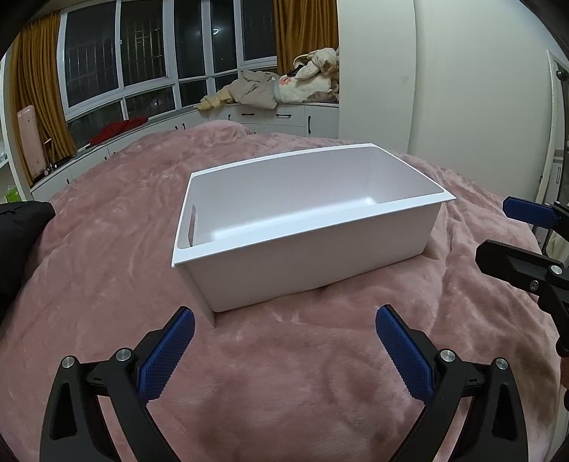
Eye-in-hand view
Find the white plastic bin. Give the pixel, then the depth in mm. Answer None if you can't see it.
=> (311, 256), 204 millimeters
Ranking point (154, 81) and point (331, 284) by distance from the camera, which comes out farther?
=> Point (154, 81)
